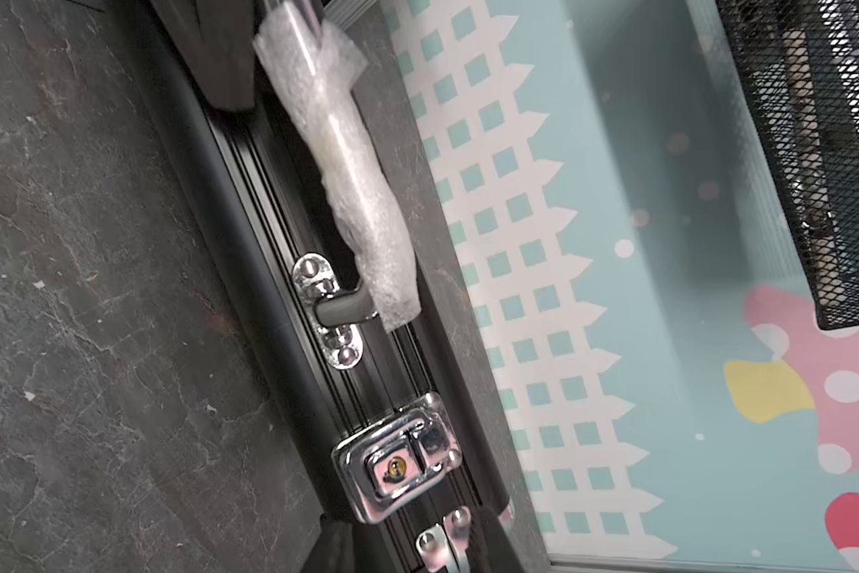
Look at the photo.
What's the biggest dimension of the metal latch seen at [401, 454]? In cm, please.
~3.9 centimetres.
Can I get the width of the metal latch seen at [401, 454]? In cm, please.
~2.5 centimetres.
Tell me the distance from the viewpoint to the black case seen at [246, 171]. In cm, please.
~14.3 centimetres.
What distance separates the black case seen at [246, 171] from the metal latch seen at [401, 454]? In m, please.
~0.098 metres.
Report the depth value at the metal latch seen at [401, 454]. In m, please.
~0.144 metres.
